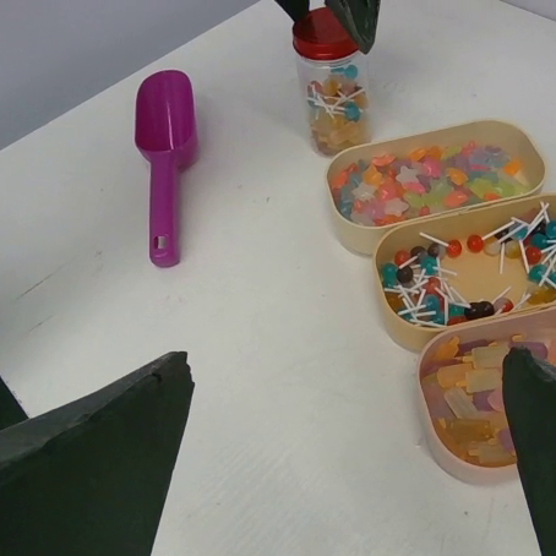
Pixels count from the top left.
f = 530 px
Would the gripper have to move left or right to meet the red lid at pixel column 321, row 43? The answer is left.
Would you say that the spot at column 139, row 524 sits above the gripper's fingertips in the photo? No.
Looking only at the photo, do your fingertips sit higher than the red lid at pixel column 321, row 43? No.
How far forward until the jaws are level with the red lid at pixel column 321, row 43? Around 363 millimetres forward.
